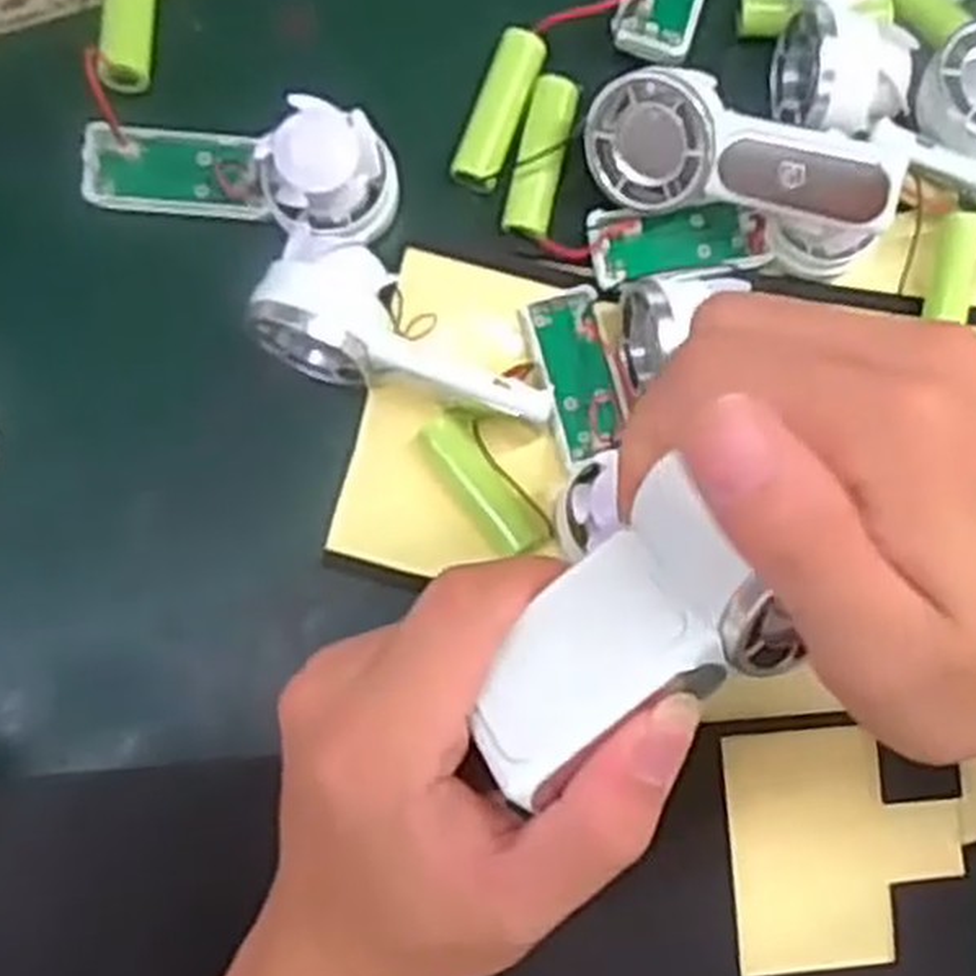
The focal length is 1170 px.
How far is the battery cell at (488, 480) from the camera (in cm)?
36.6
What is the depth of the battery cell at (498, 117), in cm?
37.5
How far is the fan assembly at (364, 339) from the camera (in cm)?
35.6
